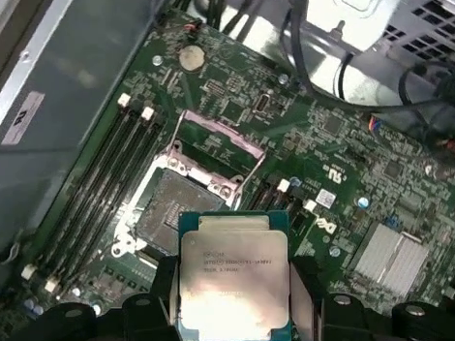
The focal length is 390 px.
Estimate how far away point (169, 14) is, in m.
0.307
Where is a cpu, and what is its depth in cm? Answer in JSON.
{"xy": [228, 280], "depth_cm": 15.3}
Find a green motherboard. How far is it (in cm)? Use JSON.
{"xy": [290, 122], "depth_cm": 30.3}
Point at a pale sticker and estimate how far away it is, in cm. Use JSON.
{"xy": [22, 118], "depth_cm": 19.4}
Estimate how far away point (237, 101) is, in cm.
30.4
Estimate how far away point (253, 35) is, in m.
0.320
